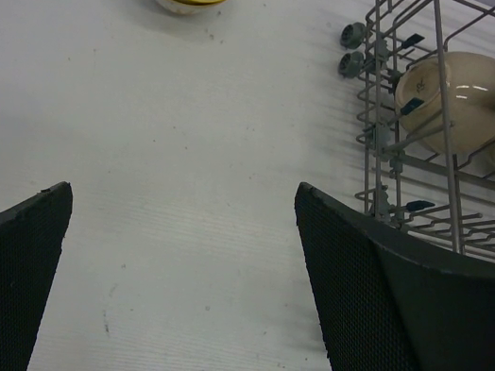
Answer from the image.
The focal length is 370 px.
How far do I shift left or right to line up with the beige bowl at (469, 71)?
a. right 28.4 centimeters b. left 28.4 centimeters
a. right 28.4 centimeters
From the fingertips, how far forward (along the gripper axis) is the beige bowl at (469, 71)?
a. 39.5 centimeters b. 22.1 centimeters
b. 22.1 centimeters
